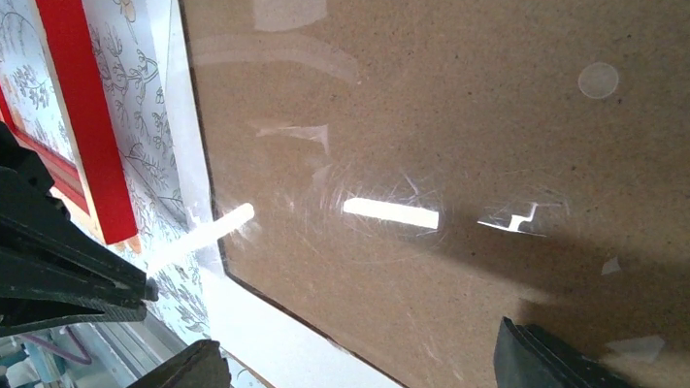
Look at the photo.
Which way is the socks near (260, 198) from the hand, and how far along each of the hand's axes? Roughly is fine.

not in frame

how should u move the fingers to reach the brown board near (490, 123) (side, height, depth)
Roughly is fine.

2 centimeters right, 5 centimeters up and 1 centimeter forward

